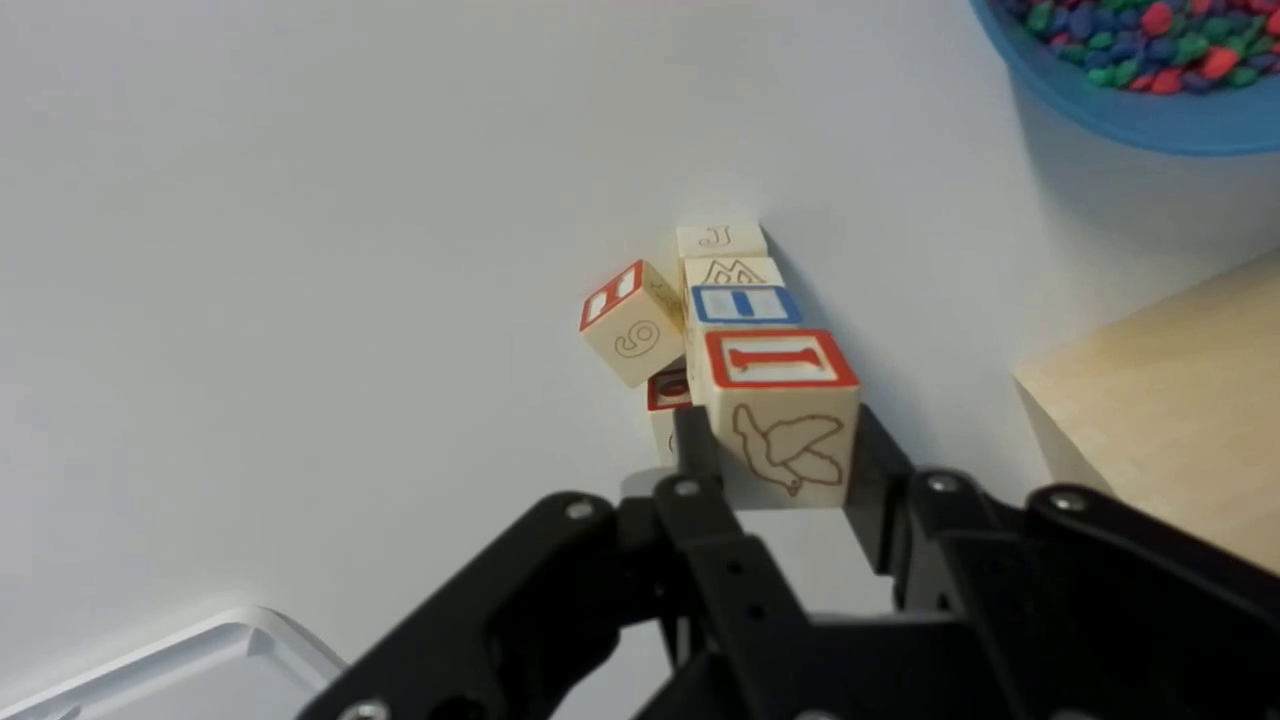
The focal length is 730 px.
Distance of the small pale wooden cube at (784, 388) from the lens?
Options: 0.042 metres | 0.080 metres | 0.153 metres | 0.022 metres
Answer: 0.153 metres
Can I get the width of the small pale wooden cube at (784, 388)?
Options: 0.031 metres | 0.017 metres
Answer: 0.031 metres
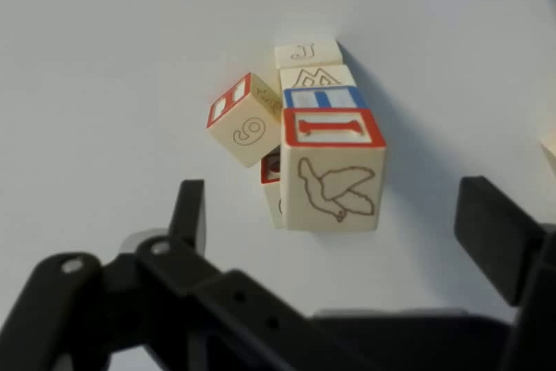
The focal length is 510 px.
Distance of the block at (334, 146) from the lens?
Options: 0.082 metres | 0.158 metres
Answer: 0.158 metres
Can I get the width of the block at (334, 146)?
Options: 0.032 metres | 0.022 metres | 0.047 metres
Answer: 0.032 metres
